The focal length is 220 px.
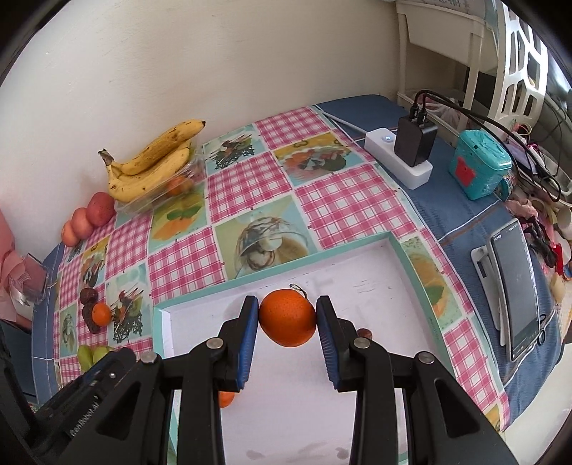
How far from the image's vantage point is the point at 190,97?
1.103 ft

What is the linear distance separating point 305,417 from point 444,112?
1.975 feet

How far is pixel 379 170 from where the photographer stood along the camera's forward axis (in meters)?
0.284

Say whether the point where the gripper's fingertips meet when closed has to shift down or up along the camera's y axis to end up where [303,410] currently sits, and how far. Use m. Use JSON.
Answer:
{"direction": "down", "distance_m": 0.126}

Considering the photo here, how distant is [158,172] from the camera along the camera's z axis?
11.95 inches

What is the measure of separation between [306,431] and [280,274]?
17.3 cm

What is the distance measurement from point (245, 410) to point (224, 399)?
1.24 inches

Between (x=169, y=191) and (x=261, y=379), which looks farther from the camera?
(x=169, y=191)

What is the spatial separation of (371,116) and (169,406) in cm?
50.8

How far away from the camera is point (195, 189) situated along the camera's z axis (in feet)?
1.166

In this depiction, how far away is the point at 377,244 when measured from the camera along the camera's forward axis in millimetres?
230

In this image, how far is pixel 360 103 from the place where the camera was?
40.4 centimetres

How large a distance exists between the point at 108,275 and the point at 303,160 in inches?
15.88

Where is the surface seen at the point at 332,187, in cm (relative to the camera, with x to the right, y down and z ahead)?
(6.4, -7.8, 28.5)

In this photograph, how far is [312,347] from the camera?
0.666ft

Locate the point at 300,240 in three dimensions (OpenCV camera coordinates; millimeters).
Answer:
(19, -6, 265)

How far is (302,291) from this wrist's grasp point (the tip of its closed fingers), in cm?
10.6

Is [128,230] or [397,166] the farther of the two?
[128,230]

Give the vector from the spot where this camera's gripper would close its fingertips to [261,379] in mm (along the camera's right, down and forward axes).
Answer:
(-25, 101, 66)

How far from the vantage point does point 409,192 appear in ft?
0.865

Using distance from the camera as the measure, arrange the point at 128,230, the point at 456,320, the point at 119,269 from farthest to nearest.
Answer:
the point at 128,230
the point at 119,269
the point at 456,320

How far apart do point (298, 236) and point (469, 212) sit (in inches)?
10.07

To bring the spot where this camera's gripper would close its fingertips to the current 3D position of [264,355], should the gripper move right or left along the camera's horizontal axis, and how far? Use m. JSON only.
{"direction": "left", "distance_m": 0.023}

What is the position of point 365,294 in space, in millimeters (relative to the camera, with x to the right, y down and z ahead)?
(86, 51, 218)

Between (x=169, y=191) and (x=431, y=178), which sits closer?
(x=431, y=178)

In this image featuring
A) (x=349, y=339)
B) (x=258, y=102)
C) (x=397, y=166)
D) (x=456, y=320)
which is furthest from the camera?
(x=258, y=102)

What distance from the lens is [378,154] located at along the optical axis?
11.76 inches
